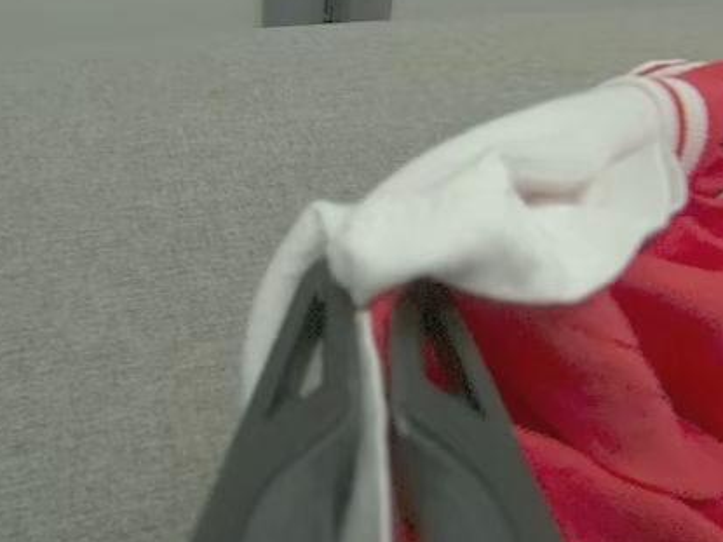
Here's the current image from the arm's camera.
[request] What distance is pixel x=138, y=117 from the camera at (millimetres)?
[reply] About 311 millimetres.
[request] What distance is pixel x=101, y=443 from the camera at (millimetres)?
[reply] About 210 millimetres.
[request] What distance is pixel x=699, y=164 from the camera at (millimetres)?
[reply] About 151 millimetres.
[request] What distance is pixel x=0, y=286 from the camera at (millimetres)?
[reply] About 244 millimetres.
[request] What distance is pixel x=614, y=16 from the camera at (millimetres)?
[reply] About 403 millimetres.
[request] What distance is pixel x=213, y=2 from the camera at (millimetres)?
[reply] About 692 millimetres.
